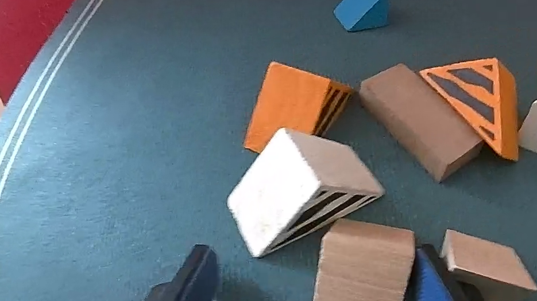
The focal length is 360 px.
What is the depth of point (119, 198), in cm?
14.8
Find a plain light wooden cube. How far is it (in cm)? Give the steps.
Location: (366, 260)
Edge pixels: (318, 264), (408, 280)
Apparent size = √((408 - 318)² + (280 - 264)²) = 91 px
Physical size ≈ 2.9 cm
Depth = focal length · physical size / apparent size = 360 · 2.9 / 91 = 11.5 cm
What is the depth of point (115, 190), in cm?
15.1
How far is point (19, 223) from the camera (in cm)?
13.9
